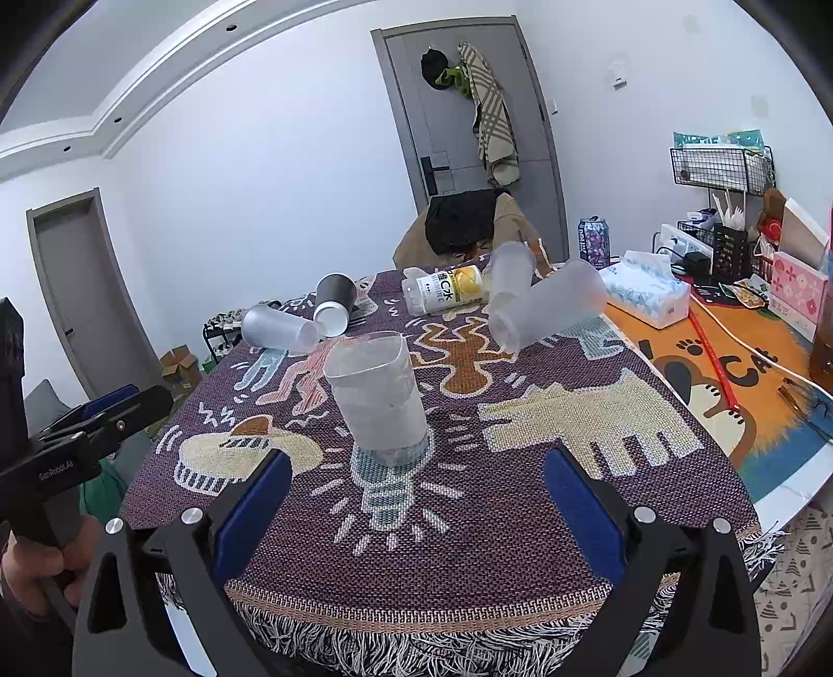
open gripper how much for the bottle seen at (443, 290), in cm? 6.3cm or so.
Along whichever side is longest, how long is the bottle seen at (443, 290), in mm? close to 132mm
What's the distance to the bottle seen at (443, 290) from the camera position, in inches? 20.1in, roughly.
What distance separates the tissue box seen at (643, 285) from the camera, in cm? It's 35.9cm away.
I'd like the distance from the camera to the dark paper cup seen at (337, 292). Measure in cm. Around 57.3cm.
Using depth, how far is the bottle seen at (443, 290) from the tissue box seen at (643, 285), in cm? They're about 31.5cm apart.
